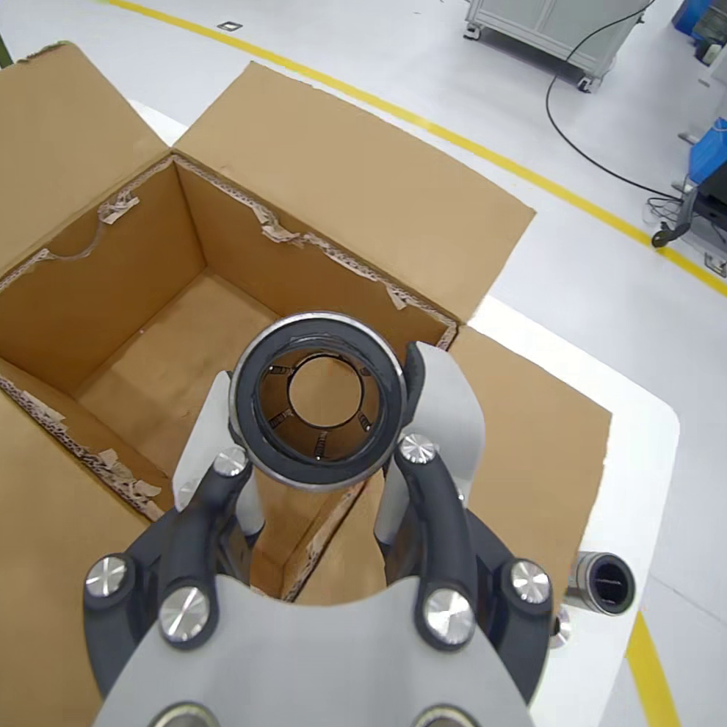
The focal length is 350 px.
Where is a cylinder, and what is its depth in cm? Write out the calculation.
Location: (600, 582)
Edge pixels: (596, 611), (608, 553)
Size in the image = √((608 − 596)² + (611 − 553)²) = 59 px
Real size ≈ 5.0 cm
Distance from the camera = focal length × real size / size in the image = 350 × 5.0 / 59 = 29.7 cm
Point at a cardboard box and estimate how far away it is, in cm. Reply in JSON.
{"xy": [95, 267], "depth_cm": 30.3}
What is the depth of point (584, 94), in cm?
206.9
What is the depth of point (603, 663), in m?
0.316
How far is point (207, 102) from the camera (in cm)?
164.2
